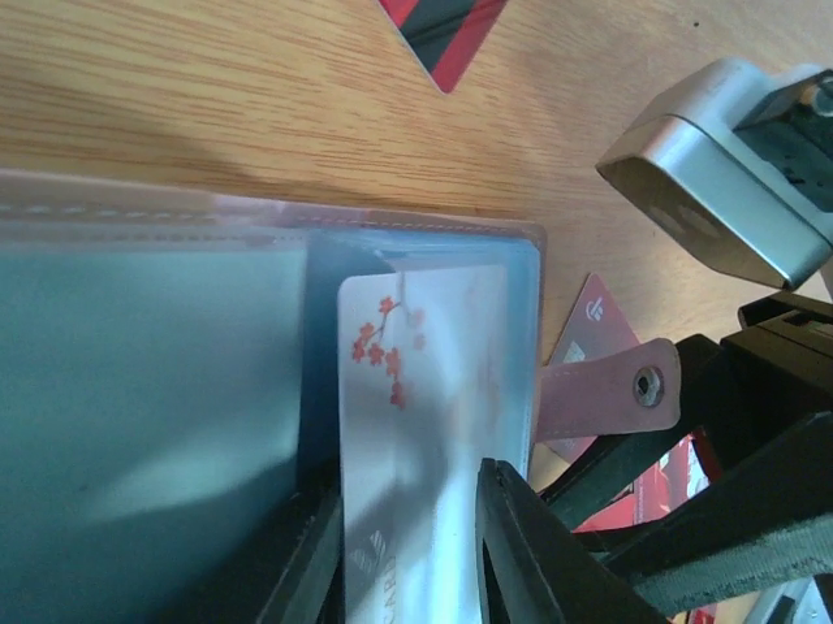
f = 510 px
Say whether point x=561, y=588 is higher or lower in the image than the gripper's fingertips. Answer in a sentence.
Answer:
Point x=561, y=588 is lower in the image.
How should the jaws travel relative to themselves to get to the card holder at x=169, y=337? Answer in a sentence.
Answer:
In the end effector's own frame, reaching the card holder takes a move of 3.4 centimeters left, 3.8 centimeters up and 1.0 centimeters back.
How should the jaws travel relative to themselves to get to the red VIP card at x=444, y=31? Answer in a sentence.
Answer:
In the end effector's own frame, reaching the red VIP card at x=444, y=31 takes a move of 0.5 centimeters right, 7.8 centimeters up and 4.9 centimeters forward.
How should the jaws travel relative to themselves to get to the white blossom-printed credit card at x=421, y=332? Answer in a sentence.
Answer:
In the end effector's own frame, reaching the white blossom-printed credit card at x=421, y=332 takes a move of 0.1 centimeters right, 2.5 centimeters up and 1.5 centimeters forward.
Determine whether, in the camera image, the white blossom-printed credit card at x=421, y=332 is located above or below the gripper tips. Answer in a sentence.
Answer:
In the camera image, the white blossom-printed credit card at x=421, y=332 is above the gripper tips.
